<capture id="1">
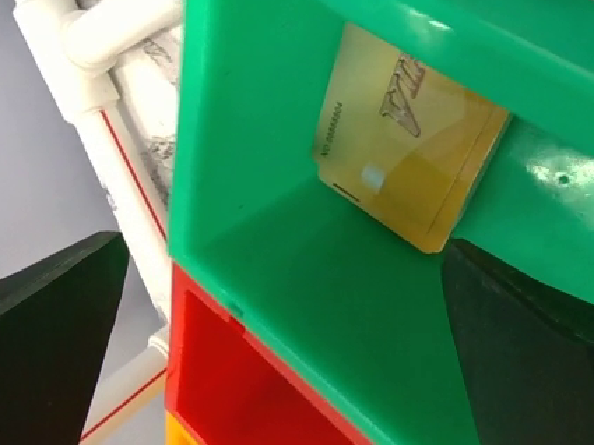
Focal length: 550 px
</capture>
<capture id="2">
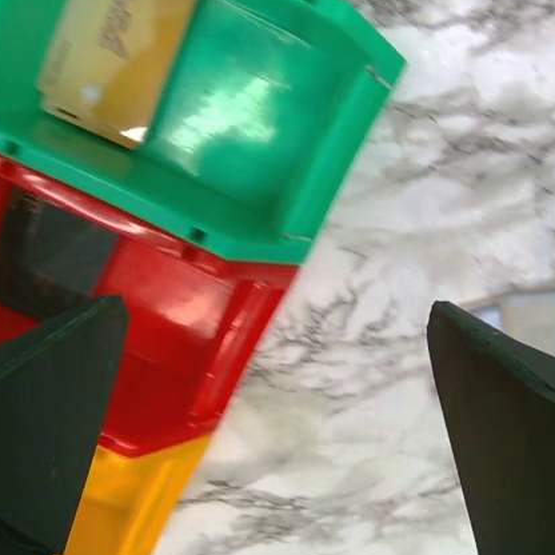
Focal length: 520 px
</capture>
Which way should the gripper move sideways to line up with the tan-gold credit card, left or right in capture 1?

Right

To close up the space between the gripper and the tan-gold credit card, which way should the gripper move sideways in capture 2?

Left

